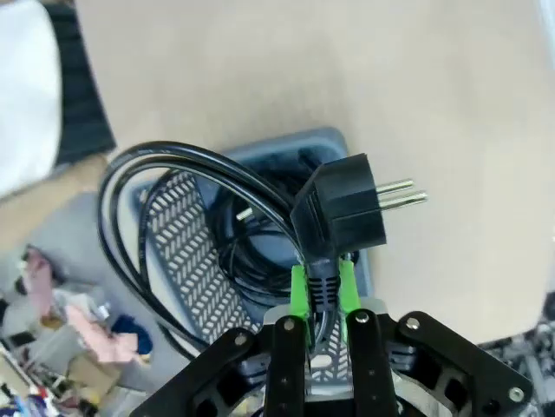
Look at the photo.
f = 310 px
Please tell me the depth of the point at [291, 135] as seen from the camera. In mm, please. 345 mm
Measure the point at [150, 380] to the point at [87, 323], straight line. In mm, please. 1174 mm
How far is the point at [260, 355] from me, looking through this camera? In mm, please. 98 mm
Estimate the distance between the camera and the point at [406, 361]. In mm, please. 96 mm
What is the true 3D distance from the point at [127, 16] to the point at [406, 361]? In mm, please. 469 mm
